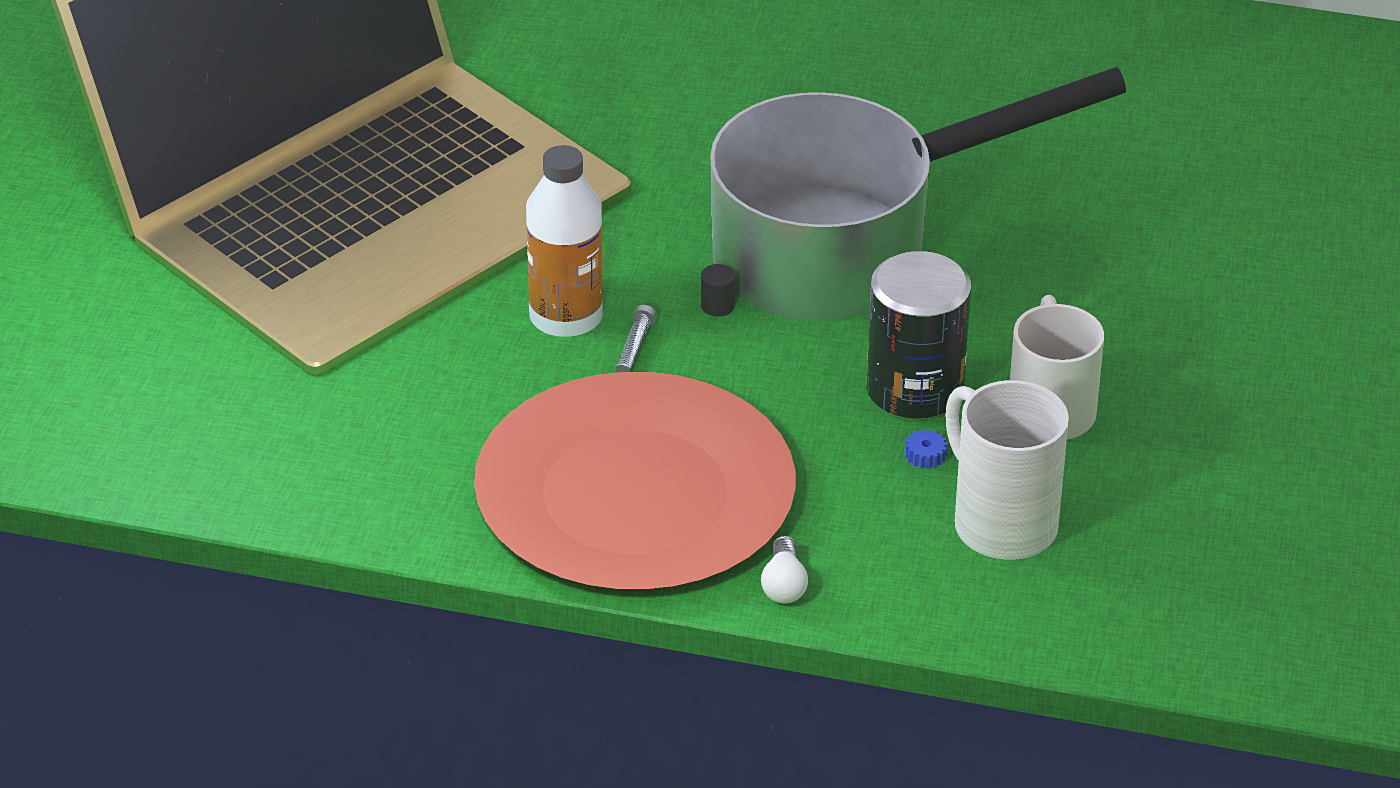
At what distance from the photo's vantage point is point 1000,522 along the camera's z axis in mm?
2758

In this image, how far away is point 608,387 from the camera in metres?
2.897

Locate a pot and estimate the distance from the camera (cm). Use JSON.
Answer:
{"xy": [840, 184], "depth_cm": 309.4}

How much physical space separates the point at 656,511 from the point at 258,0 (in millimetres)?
575

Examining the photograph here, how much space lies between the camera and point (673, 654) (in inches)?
154.16

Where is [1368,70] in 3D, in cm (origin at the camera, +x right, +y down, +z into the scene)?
(56.2, -27.2, 323.0)

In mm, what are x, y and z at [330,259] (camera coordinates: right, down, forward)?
(-290, -105, 3014)

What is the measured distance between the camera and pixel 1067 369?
9.291ft

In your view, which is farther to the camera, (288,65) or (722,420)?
(288,65)

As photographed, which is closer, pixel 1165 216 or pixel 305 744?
pixel 1165 216

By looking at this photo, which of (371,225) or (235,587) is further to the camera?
(235,587)

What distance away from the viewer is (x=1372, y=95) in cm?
320.4

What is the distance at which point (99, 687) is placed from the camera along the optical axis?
3.875m

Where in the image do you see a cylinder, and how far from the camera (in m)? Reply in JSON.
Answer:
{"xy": [717, 290], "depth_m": 2.966}

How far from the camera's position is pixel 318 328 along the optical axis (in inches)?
116.18

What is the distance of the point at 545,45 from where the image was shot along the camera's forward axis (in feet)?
10.658

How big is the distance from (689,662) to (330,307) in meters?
1.034

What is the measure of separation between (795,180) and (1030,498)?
0.456 meters

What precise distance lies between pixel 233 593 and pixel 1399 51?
4.556ft
